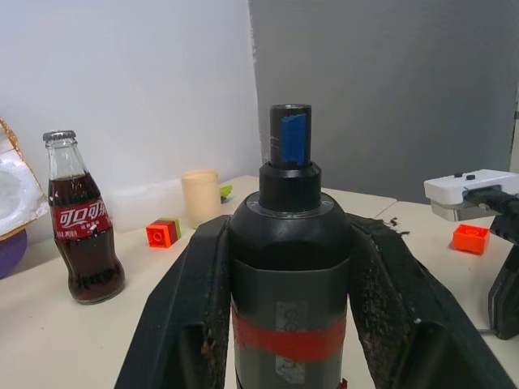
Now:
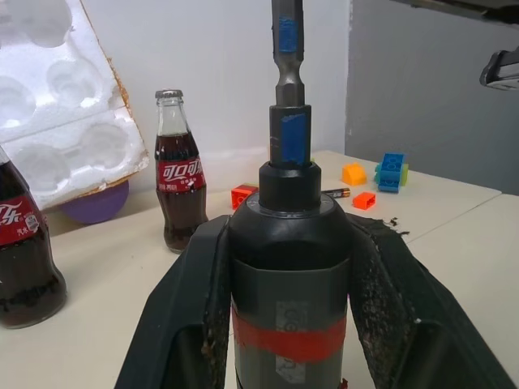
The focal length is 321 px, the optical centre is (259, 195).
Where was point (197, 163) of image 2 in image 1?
[99, 205]
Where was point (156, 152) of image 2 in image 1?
[50, 198]
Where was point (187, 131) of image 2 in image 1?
[85, 173]
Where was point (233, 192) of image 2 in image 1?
[148, 229]
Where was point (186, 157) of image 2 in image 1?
[86, 200]
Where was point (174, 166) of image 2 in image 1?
[72, 211]
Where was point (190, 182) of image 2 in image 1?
[92, 226]
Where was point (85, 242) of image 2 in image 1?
out of view
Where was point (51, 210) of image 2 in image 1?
out of view
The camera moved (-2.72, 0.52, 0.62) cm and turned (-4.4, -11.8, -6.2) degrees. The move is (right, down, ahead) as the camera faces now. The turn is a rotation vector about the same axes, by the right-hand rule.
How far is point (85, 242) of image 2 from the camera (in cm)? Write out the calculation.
In image 1: out of view, so can't triangulate
Depth by eye ≈ 40.3 cm
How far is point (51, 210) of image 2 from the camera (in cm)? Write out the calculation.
In image 1: out of view, so can't triangulate
Depth by eye ≈ 40.7 cm
